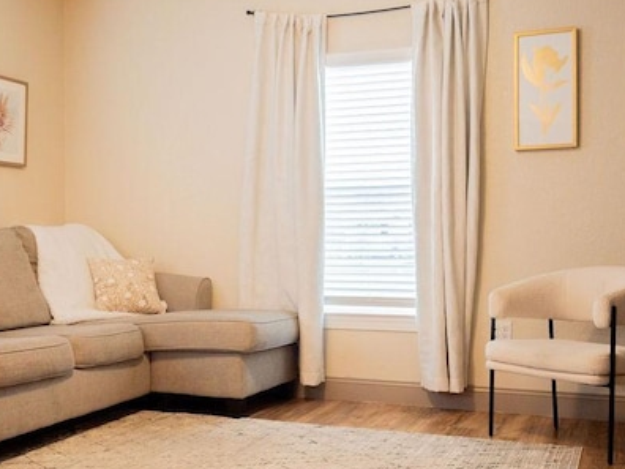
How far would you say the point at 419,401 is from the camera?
15.9 feet

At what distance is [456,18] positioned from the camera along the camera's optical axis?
4.73 metres

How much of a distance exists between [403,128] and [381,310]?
1.02 m

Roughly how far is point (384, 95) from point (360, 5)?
522mm

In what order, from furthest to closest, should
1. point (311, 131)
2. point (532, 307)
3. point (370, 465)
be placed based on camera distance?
1. point (311, 131)
2. point (532, 307)
3. point (370, 465)

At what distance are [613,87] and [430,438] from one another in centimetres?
198

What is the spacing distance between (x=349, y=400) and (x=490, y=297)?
1.19 metres

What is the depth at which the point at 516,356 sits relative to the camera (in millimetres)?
3894

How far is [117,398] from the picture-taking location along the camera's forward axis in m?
4.20

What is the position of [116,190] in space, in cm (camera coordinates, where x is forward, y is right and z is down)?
(555, -125, -28)

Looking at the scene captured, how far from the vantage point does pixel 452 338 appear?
4.63m

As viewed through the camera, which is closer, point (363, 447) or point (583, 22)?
point (363, 447)

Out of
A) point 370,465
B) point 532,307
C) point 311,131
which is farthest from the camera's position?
point 311,131

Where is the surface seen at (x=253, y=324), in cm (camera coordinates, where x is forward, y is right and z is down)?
(436, -30, 45)

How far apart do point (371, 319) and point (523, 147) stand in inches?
48.2

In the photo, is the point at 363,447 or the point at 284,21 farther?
the point at 284,21

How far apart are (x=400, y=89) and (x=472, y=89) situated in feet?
1.45

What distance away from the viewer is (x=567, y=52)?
15.0 feet

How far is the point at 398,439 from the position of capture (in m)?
3.95

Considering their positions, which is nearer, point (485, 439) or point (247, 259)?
point (485, 439)

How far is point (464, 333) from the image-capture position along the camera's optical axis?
468cm

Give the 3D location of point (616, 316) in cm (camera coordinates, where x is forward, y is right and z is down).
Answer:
(371, 126, 34)

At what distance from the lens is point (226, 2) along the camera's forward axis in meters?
5.29
